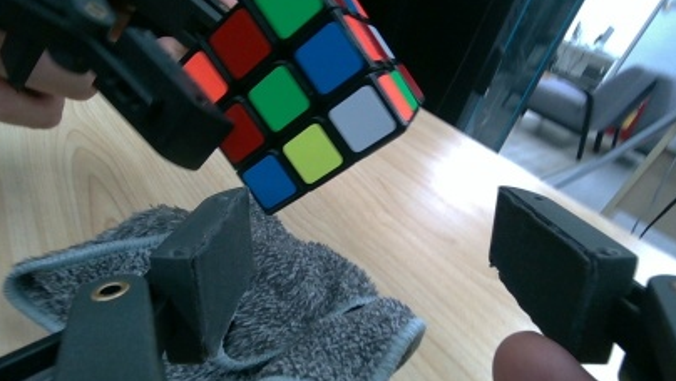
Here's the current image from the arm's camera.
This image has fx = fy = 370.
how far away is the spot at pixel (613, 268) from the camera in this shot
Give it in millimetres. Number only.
64

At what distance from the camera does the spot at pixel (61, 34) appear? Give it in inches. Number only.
3.9

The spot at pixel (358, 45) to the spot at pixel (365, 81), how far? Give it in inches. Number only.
0.4

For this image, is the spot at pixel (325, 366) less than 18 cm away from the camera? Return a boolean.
true

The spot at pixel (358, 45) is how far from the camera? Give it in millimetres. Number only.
97

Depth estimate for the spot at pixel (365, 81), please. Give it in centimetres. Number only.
9.8

